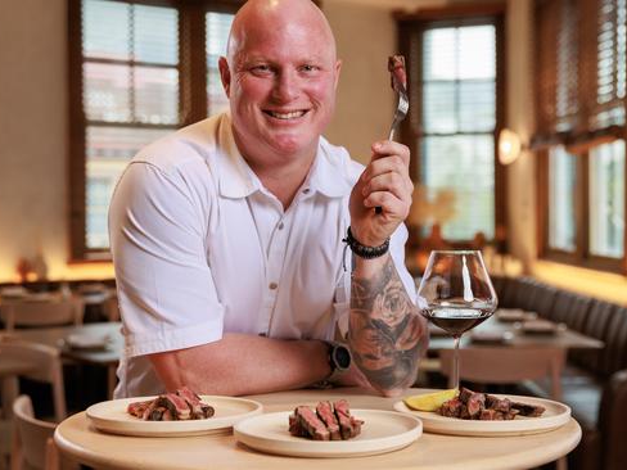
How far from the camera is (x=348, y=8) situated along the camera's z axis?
378 inches

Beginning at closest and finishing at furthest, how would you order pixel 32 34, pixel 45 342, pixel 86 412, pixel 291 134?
1. pixel 86 412
2. pixel 291 134
3. pixel 45 342
4. pixel 32 34

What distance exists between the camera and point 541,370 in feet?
15.7

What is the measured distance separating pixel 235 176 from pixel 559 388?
330 cm

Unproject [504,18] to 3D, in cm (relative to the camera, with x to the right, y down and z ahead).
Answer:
(164, -186, 948)

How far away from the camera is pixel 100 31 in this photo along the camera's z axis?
8763 millimetres

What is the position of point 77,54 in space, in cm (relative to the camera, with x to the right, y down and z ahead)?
(-183, -140, 865)

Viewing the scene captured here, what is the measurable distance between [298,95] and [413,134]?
311 inches

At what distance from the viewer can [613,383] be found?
15.3 feet

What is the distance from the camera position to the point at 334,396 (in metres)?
1.89

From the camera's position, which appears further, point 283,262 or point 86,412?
point 283,262

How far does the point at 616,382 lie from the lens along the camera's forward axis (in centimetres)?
464

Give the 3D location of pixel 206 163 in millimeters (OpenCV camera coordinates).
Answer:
(-194, -129, 2014)

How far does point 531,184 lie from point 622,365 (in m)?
3.04

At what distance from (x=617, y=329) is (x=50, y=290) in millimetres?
4243

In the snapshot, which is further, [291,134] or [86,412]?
[291,134]

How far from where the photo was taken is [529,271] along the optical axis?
9136 millimetres

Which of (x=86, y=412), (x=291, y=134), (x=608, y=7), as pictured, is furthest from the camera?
(x=608, y=7)

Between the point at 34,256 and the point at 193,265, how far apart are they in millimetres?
6976

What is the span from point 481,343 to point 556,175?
11.6 ft

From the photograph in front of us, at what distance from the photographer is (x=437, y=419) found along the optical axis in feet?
4.95

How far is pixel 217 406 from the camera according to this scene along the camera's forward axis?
1651 mm
